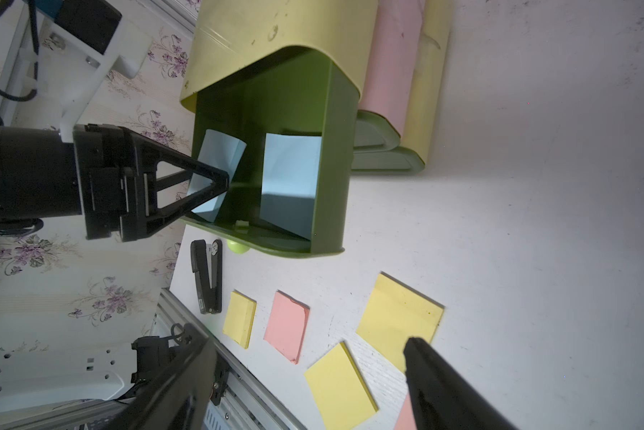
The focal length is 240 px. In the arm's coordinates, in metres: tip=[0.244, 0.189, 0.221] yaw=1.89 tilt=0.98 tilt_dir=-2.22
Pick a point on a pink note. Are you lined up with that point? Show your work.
Pink note: at (285, 329)
Where the gripper would land if it went straight down: (439, 315)
Offset right in the image: about -0.221 m
Offset up in the image: about -0.034 m
Image right, in the arm's axes = (cos(yaw), sin(yaw)) = (cos(1.89), sin(1.89)) = (-0.314, 0.949)
Image up, in the arm's axes = (-sin(yaw), cos(yaw)) = (-0.949, -0.314)
Move = offset right * image right + offset up * image up = -0.221 * (-0.314, 0.949) + (-0.034) * (-0.949, -0.314) = (0.102, -0.199) m
New position = tip + move = (0.244, 0.189) + (0.102, -0.199) = (0.346, -0.010) m
Distance to move = sqrt(0.102^2 + (-0.199)^2) = 0.224 m
Lined up (within 0.02 m)? 0.224 >= 0.02, so no
